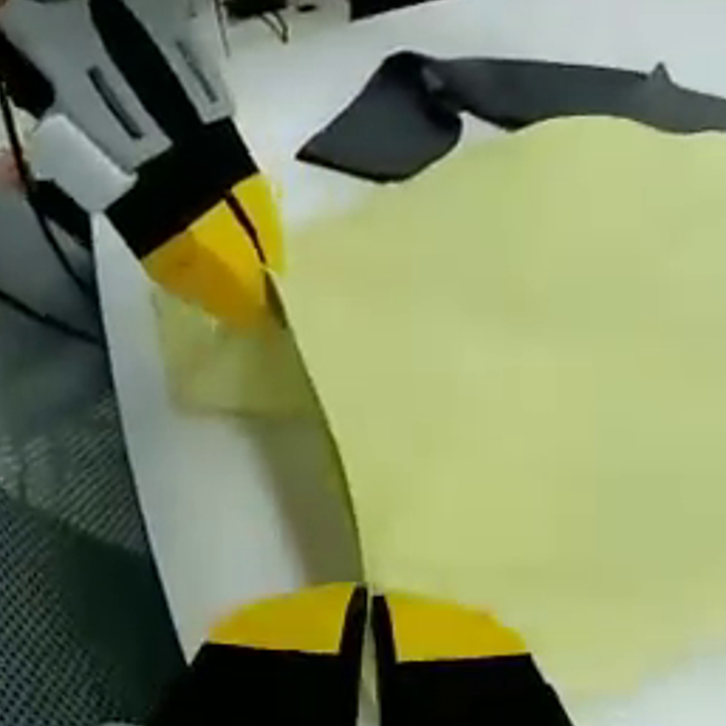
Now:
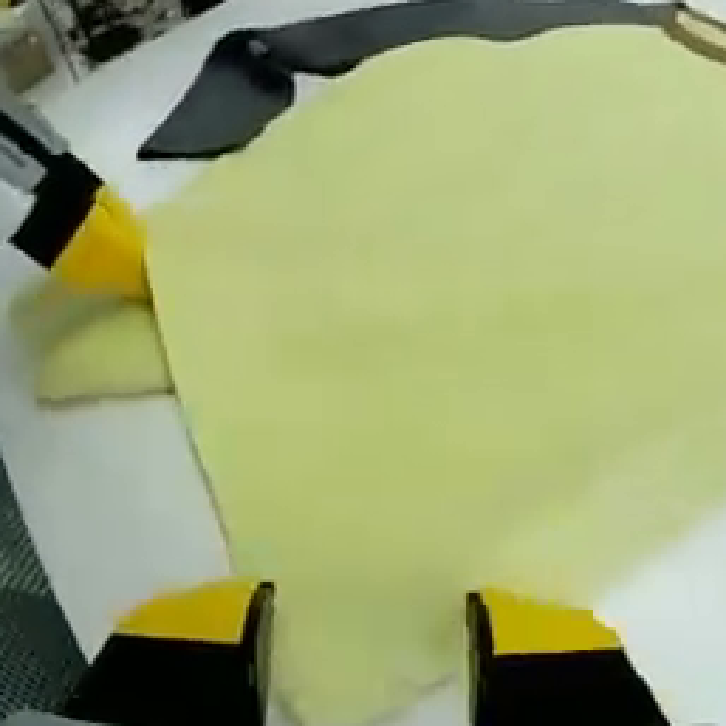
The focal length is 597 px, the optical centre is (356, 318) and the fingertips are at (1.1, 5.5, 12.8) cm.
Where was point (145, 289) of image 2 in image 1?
[276, 309]
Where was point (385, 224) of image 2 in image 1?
[533, 300]
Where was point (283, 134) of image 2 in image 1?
[446, 176]
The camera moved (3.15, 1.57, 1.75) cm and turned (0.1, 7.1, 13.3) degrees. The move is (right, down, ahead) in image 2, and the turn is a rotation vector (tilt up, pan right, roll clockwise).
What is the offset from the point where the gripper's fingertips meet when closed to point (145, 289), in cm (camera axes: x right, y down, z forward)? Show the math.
Match in image 1: (276, 309)
Lens distortion: too large to triangulate
Depth by eye ≈ 22.4 cm
Right of the camera ≈ -8.3 cm
Down from the camera ≈ -1.1 cm
From the fingertips = (right, down, depth) - fingertips = (-8.3, -1.1, 22.4) - (1.1, 5.5, 12.8) = (-9.4, -6.6, 9.6) cm
If I closed now, would that point be between the fingertips? no
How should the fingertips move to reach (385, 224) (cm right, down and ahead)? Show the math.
Match in image 1: (533, 300)
Lens distortion: too large to triangulate
Depth by eye ≈ 24.0 cm
Right of the camera = (x - centre x) * depth / focal length = (385 - 356) * 24.0 / 597 = 1.2 cm
Down from the camera = (y - centre y) * depth / focal length = (224 - 318) * 24.0 / 597 = -3.8 cm
From the fingertips = (right, down, depth) - fingertips = (1.2, -3.8, 24.0) - (1.1, 5.5, 12.8) = (0.1, -9.3, 11.2) cm
If I closed now, would that point be between the fingertips? no
